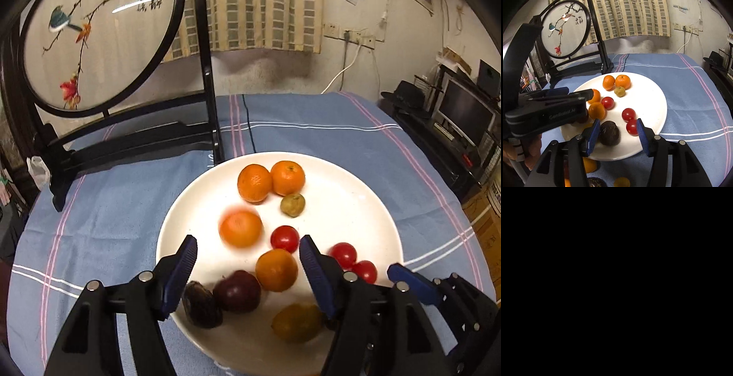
Query: Distance between the surface at column 601, row 150 and the dark round fruit at column 609, row 133 please
In cm, please.
Result: about 4.1 centimetres
Query: What's the distance from my viewpoint to the dark round fruit at column 609, row 133? In cm, please.
Result: about 13.5 centimetres
Query: Estimate the distance between the camera and the surface at column 558, row 109. In cm, please.
Result: about 6.5 centimetres
Query: I need to know: is the surface at column 627, row 66 over 20 centimetres from the camera?
Result: yes
Query: Between the surface at column 607, row 46 and the surface at column 601, row 150, which is further from where the shot was taken?
Result: the surface at column 607, row 46
Query: Work out how much farther the surface at column 587, row 43 lies from the camera than the surface at column 630, row 80 does. In cm, please.
Result: about 49.5 centimetres
Query: depth of the surface at column 659, row 137
In cm, please.
Result: about 7.5 centimetres
